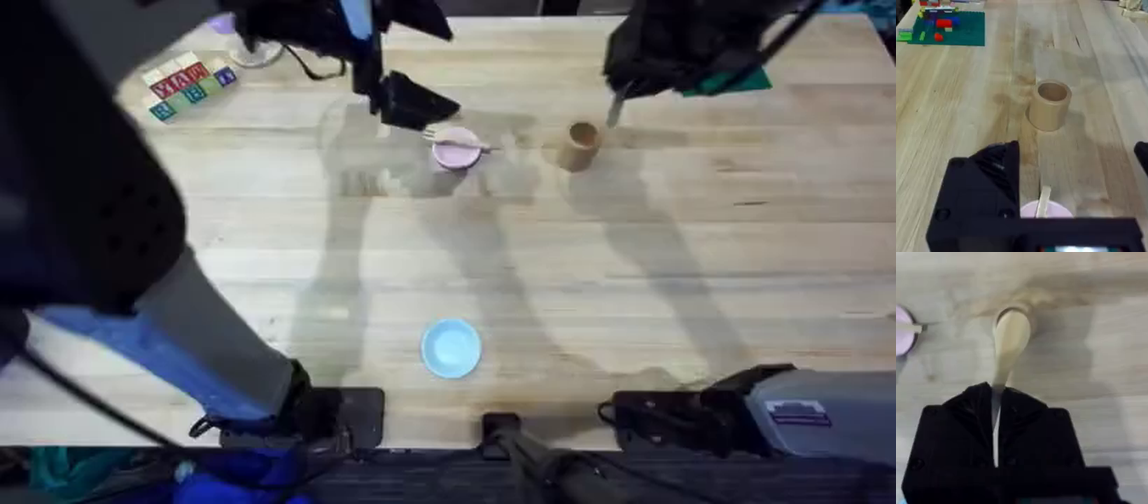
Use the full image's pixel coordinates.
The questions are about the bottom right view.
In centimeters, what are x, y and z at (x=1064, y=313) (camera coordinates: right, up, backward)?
(6.0, 9.2, -37.4)

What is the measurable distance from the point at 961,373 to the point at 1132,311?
0.263 metres

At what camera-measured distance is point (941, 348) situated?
389mm

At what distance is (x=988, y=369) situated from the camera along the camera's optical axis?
39.5 centimetres

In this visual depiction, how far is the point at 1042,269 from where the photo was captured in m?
0.360

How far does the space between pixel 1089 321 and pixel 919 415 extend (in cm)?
30.5

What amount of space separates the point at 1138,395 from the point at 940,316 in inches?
12.48

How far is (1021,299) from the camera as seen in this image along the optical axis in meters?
0.371

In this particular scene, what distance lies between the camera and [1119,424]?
40.8cm

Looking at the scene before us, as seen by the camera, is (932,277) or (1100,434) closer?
(932,277)

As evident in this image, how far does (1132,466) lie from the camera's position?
1.382ft

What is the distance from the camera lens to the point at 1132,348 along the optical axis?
1.255 ft

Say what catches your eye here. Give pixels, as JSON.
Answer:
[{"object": "spoon", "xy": [1007, 340]}]

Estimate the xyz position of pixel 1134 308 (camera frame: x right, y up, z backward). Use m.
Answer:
(0.153, 0.096, -0.370)

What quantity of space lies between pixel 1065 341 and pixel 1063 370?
4.3cm

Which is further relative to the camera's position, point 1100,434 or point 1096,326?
point 1100,434

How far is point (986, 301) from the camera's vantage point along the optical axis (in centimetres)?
37.2

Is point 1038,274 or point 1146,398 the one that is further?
point 1146,398
